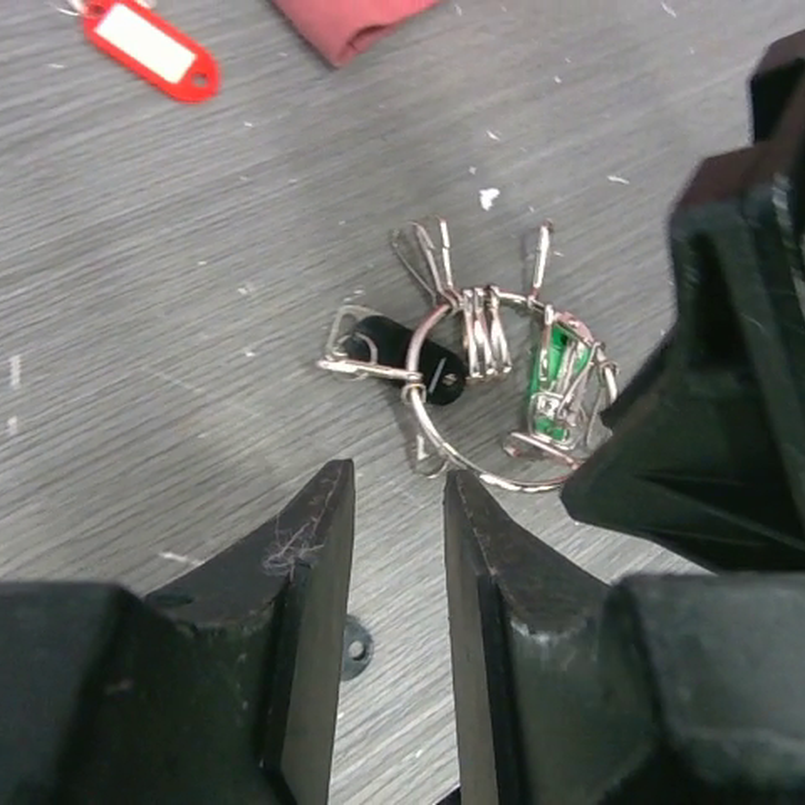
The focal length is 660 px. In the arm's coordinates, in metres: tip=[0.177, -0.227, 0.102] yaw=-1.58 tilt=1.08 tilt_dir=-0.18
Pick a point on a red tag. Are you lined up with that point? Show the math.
Red tag: at (124, 29)
Spot straight below the gripper: (323, 492)
Offset right in the image ≈ -0.076 m
Offset up in the image ≈ 0.158 m
Image right, in the arm's axes = (cos(yaw), sin(yaw)) = (cos(-1.58), sin(-1.58)) = (-0.009, -1.000)
Image up, in the arm's axes = (-sin(yaw), cos(yaw)) = (1.000, -0.009)
Move = offset right × image right + offset up × image up = -0.076 × (-0.009, -1.000) + 0.158 × (1.000, -0.009) = (0.159, 0.075) m
Target = tip + move = (0.177, -0.227) + (0.159, 0.075) = (0.336, -0.152) m
Distance to move = √(0.159² + 0.075²) = 0.176 m
Lined up (within 0.02 m)? 0.176 ≥ 0.02, so no
